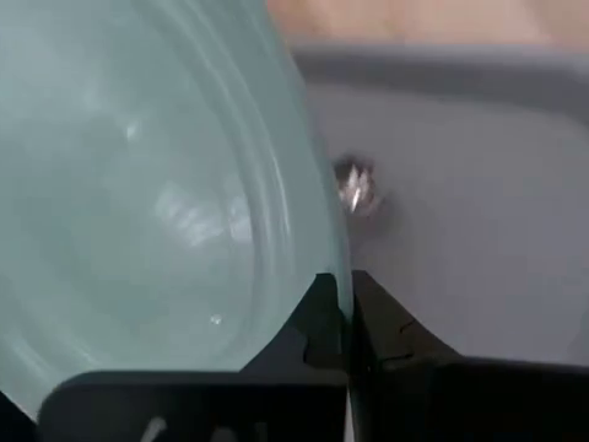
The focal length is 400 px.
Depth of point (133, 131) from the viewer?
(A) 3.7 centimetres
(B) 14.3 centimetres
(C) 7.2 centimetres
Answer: B
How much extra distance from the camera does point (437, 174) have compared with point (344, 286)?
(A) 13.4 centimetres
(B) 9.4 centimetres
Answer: A
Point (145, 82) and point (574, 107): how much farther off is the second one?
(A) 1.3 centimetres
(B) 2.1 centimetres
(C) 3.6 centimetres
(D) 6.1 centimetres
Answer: D
